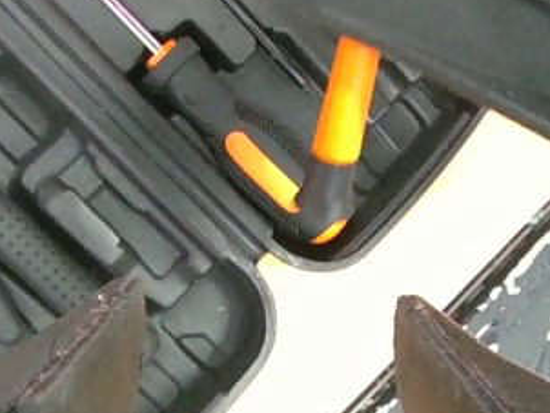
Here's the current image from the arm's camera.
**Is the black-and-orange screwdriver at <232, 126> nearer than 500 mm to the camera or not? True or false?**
True

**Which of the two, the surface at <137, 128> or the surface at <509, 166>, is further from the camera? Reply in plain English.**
I think the surface at <509, 166>.

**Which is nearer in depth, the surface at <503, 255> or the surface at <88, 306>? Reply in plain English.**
Should be the surface at <88, 306>.

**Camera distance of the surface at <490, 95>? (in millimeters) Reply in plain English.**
145 mm from the camera.

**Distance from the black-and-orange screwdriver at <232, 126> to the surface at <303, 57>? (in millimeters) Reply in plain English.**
Estimated: 45 mm.

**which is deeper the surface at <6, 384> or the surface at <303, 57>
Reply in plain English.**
the surface at <303, 57>

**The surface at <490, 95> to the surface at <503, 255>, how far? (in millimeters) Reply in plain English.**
It comes to 216 mm.

